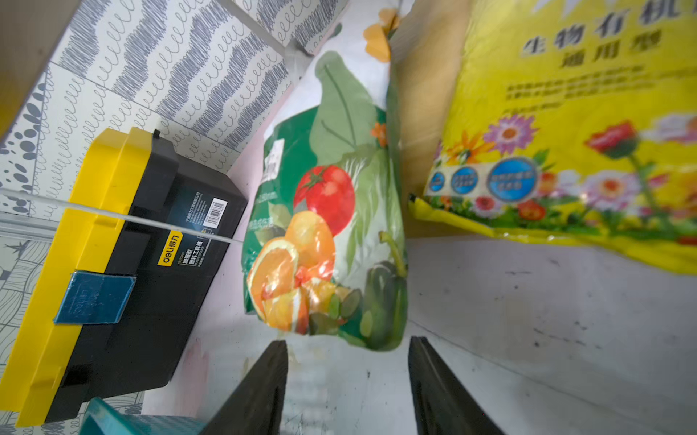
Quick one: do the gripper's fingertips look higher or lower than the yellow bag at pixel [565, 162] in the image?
In the image, the gripper's fingertips appear lower than the yellow bag at pixel [565, 162].
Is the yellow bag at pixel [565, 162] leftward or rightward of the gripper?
Right.
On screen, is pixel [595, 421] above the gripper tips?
No.
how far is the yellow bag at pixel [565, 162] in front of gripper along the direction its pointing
10 mm in the pointing direction.
